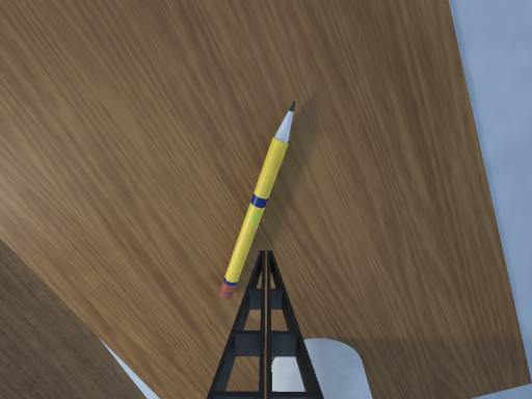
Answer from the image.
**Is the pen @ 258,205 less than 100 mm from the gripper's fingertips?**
Yes

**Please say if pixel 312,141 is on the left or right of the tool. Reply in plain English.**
With respect to the fingers, pixel 312,141 is located on the right.

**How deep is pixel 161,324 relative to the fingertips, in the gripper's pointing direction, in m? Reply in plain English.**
The remaining forward travel before the fingers are even with pixel 161,324 is 0.055 m.

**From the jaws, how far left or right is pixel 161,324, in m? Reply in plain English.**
Measured left/right from the fingertips, pixel 161,324 sits 0.085 m left.

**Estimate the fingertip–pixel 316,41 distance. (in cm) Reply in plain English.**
Measured at the fingertips, my distance to pixel 316,41 is 11.5 cm.

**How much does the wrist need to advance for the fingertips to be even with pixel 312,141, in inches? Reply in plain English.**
Along where the gripper points, the separation between its tips and pixel 312,141 is 2.1 in.

